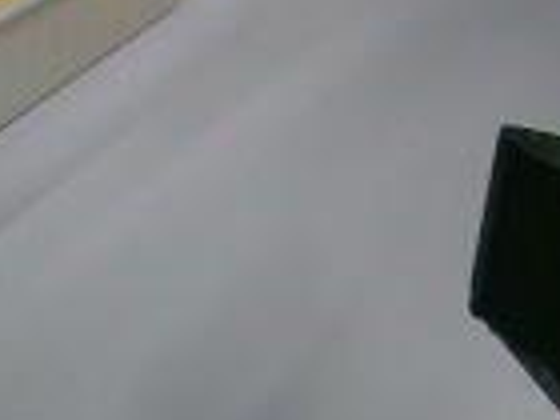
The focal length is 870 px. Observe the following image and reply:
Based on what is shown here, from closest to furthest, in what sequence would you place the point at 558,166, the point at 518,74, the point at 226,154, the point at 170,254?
the point at 558,166, the point at 170,254, the point at 226,154, the point at 518,74

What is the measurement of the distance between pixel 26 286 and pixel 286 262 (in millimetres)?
56

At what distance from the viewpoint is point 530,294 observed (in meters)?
0.083

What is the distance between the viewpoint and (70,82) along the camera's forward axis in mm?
210

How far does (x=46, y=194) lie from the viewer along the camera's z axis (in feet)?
0.612

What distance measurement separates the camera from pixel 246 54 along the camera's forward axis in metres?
0.233

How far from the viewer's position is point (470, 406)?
183 mm

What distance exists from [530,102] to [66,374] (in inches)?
5.81

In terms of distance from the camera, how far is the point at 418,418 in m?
0.178

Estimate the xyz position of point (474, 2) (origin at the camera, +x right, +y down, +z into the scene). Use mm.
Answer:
(55, -62, 273)

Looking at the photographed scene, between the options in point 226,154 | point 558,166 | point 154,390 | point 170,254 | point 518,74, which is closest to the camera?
point 558,166

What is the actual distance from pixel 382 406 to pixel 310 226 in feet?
0.140

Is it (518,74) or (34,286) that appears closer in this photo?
(34,286)

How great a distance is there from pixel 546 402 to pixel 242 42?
111 mm

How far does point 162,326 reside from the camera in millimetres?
175

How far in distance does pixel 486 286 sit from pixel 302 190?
122 mm

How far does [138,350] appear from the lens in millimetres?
170

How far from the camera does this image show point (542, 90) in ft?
0.831

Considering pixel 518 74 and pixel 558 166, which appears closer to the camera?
pixel 558 166

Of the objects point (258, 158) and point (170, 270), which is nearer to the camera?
point (170, 270)

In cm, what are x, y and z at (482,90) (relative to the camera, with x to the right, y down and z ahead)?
(5.1, -3.2, 24.7)

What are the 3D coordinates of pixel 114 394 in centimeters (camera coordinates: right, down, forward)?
(-3.1, 3.4, 16.2)
